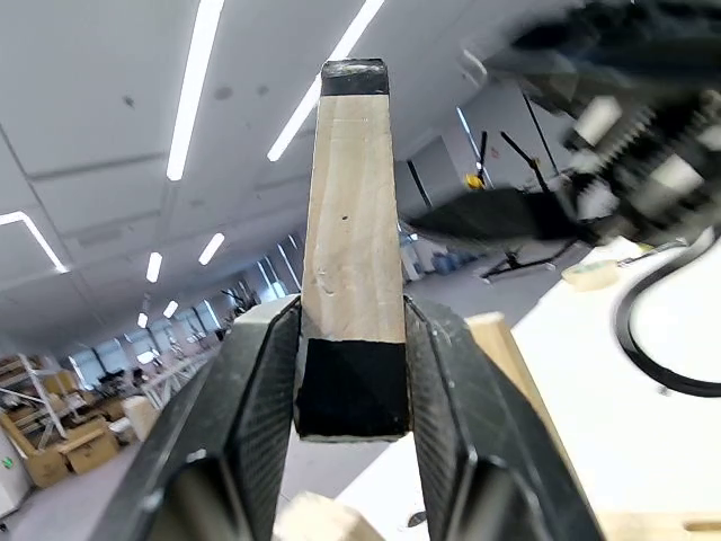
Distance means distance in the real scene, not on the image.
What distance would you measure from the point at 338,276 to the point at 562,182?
14.2cm

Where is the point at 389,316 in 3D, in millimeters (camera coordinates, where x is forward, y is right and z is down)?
(89, 8, 7)

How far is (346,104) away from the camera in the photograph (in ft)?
0.404

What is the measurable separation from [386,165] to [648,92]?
97 millimetres

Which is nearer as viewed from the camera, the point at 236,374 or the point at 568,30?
the point at 236,374

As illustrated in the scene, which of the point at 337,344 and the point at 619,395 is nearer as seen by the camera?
the point at 337,344

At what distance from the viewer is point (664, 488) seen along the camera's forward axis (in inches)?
12.63

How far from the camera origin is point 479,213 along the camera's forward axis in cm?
14.7

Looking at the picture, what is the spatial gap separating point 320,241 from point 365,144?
3.7cm

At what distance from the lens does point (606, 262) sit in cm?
87.2

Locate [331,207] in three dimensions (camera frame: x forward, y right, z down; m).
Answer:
(0.106, -0.009, -0.025)

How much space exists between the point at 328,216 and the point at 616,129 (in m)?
0.130

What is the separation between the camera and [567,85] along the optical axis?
5.17 inches

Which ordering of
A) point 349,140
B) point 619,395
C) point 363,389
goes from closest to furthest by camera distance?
point 363,389, point 349,140, point 619,395

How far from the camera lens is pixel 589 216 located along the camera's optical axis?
165 mm

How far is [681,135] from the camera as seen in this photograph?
0.438ft

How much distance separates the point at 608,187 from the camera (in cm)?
15.9

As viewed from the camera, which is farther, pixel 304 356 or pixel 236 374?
pixel 304 356

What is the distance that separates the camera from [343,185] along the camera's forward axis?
0.107 m

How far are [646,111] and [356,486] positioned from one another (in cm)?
55.7

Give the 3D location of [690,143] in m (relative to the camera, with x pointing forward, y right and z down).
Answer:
(0.132, 0.130, -0.057)

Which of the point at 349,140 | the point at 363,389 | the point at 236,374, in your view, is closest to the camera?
the point at 236,374

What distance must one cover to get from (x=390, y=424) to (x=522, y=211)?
0.396ft
